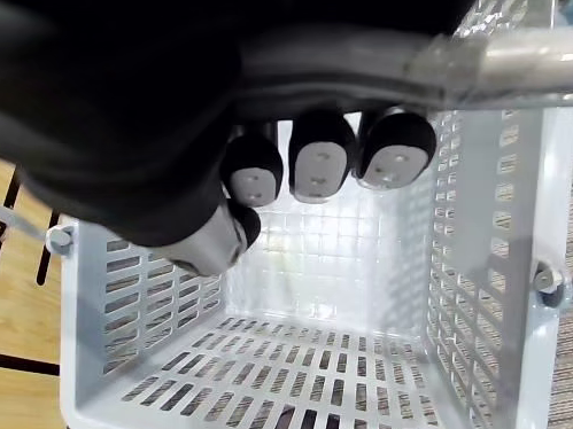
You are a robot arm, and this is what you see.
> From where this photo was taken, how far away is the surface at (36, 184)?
5.9 cm
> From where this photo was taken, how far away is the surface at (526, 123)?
17.1 cm
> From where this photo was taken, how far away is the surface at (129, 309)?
27.3 cm
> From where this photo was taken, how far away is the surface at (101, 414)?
22.3 cm
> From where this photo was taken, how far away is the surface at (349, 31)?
6.2 cm
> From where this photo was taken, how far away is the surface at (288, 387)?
26.6 cm
